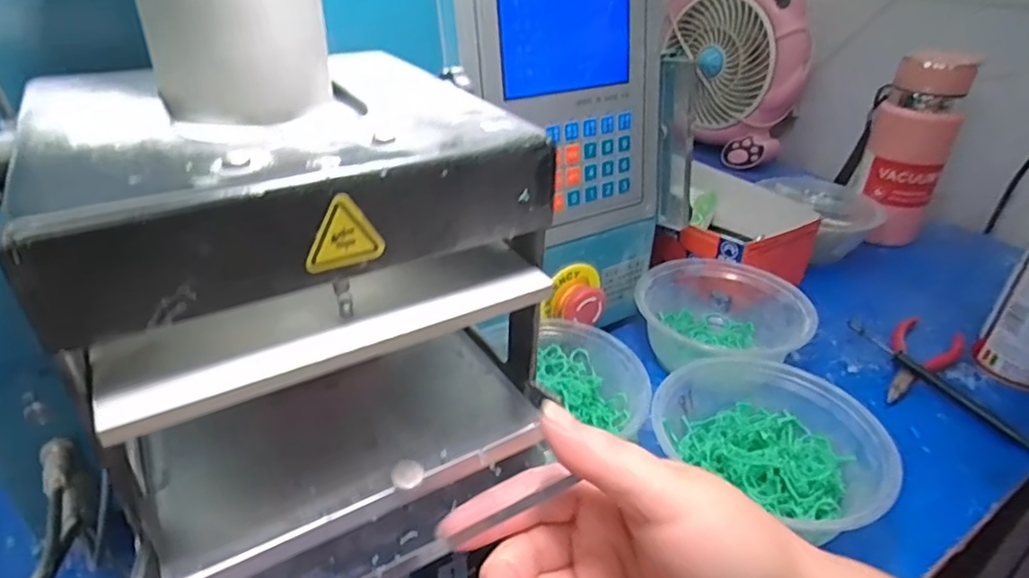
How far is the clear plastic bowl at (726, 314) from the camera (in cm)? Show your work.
Opposite edges: (642, 317), (811, 302)
Actual size across the line of sight ≈ 14.2 cm
Size in the image = √((811 − 642)² + (317 − 302)²) = 170 px
Focal length ≈ 600 px
Distance = focal length × actual size / size in the image = 600 × 14.2 / 170 = 50.1 cm
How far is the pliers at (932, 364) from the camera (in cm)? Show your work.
Opposite edges: (886, 393), (965, 340)
Actual size across the line of sight ≈ 8.1 cm
Size in the image = √((965 − 886)² + (393 − 340)²) = 95 px
Distance = focal length × actual size / size in the image = 600 × 8.1 / 95 = 51.2 cm
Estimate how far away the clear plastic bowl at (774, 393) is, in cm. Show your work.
Opposite edges: (672, 371), (892, 506)
Actual size across the line of sight ≈ 16.2 cm
Size in the image = √((892 − 672)² + (506 − 371)²) = 258 px
Distance = focal length × actual size / size in the image = 600 × 16.2 / 258 = 37.7 cm
